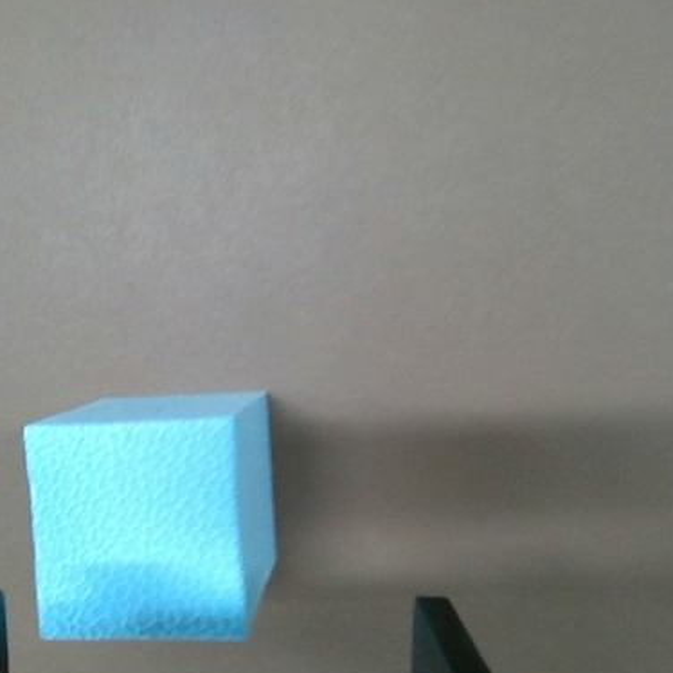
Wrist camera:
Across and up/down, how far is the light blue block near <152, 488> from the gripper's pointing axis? It's 1.8cm left and 2.3cm up in the gripper's frame.
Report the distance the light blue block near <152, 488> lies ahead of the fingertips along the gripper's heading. The light blue block near <152, 488>: 2.1cm.
